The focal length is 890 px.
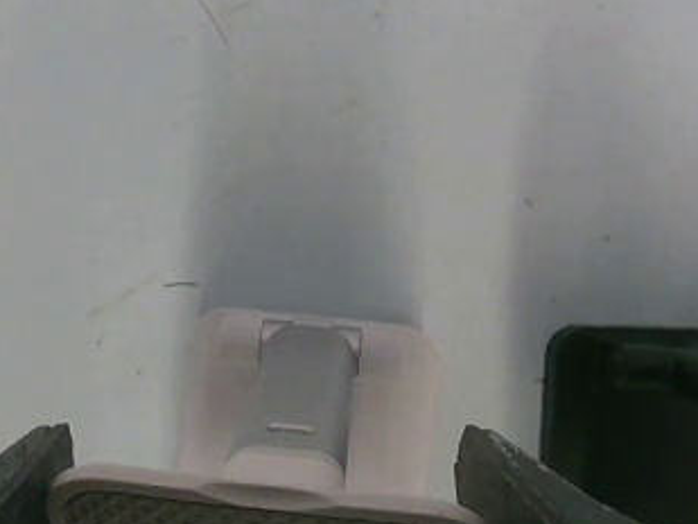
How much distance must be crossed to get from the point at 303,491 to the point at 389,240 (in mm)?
129

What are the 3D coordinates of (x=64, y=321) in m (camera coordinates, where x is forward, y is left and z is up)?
(0.238, 0.079, -0.016)

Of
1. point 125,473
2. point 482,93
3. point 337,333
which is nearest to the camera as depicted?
point 125,473

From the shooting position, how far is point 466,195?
25.1cm

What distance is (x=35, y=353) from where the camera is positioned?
0.24 meters

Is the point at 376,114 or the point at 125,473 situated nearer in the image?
the point at 125,473

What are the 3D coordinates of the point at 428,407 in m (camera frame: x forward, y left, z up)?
(0.244, -0.021, -0.040)

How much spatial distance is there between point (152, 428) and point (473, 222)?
106 mm

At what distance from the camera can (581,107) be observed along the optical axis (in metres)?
0.26

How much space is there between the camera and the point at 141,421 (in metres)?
0.24

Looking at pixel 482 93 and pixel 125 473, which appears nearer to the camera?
pixel 125 473

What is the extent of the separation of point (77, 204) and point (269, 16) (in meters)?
0.07

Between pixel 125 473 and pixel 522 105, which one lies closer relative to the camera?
pixel 125 473

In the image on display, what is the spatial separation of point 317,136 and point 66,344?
0.294 feet

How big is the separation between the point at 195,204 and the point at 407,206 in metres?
0.06

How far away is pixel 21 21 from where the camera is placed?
0.24m

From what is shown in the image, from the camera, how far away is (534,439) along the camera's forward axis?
0.825 ft

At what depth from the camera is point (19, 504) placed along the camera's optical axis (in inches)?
4.23

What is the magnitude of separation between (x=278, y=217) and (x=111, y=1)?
74mm

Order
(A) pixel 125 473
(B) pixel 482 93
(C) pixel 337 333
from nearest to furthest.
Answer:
1. (A) pixel 125 473
2. (C) pixel 337 333
3. (B) pixel 482 93

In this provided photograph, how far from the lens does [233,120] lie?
0.24 metres

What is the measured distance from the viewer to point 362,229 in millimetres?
248

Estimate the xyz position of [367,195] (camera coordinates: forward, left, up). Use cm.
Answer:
(24.8, -0.4, 1.8)
